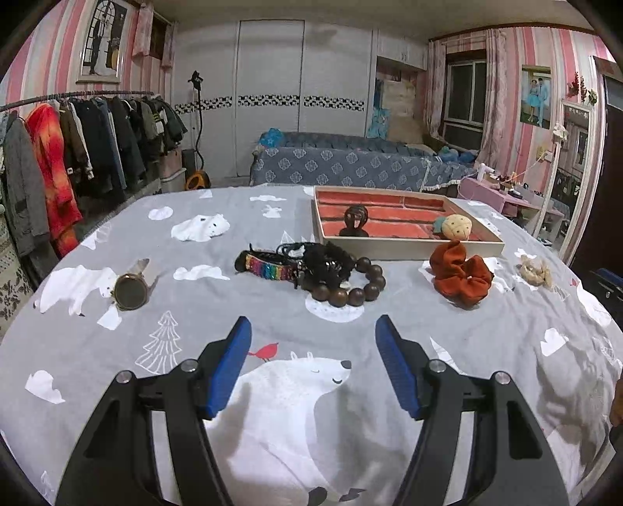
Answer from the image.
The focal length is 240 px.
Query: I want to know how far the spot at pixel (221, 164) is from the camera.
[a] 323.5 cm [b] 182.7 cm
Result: [a]
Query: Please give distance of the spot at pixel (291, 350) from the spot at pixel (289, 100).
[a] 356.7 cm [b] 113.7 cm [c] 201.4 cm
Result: [a]
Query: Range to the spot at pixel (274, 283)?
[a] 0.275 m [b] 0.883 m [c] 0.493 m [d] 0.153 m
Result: [a]
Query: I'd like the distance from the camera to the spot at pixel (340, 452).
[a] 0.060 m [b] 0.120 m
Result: [b]
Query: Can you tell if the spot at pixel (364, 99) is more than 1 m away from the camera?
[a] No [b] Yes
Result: [b]
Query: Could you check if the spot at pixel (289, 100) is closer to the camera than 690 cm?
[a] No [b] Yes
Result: [b]
